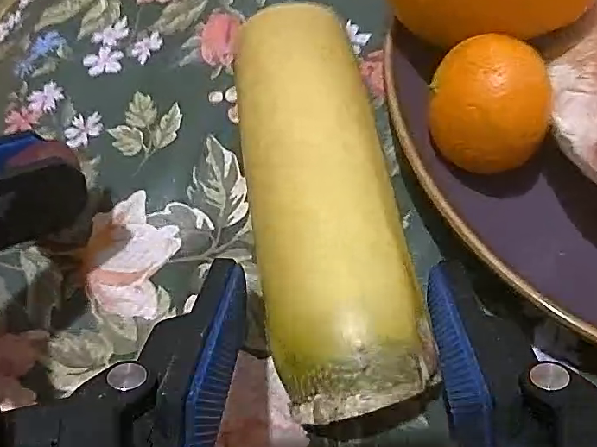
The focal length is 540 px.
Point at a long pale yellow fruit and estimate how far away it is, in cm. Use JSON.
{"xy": [327, 197], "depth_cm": 11.5}
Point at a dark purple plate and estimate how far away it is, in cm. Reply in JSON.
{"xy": [573, 257], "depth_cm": 11.7}
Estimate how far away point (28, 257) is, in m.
0.14
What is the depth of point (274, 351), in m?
0.11
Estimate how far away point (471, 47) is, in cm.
12.3
